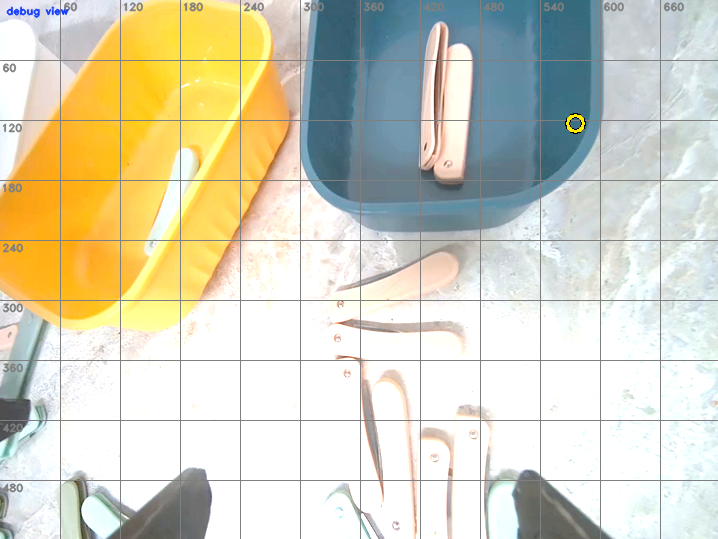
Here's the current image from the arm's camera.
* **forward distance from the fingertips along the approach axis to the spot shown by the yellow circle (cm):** 13.4
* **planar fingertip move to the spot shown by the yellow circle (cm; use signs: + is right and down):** 11.7, -9.0
